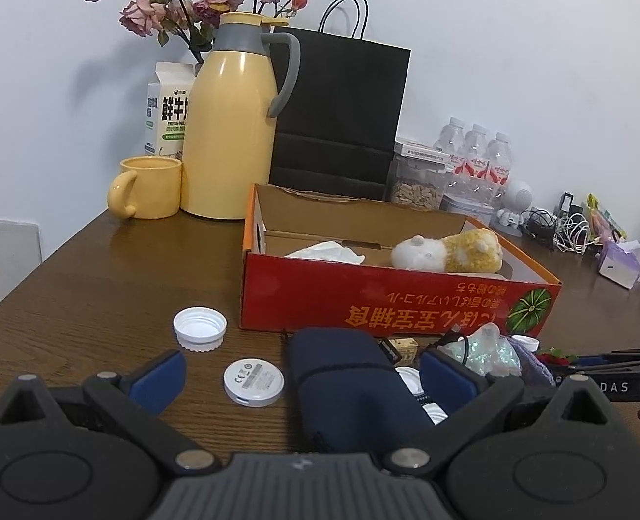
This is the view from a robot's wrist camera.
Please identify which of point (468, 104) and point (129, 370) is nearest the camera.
From the camera's viewpoint, the closer of point (468, 104) and point (129, 370) is point (129, 370).
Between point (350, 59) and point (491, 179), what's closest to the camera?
Weighing point (350, 59) against point (491, 179) for camera distance, the nearer is point (350, 59).
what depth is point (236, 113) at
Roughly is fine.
From the lens, point (236, 113) is about 0.47 metres away.
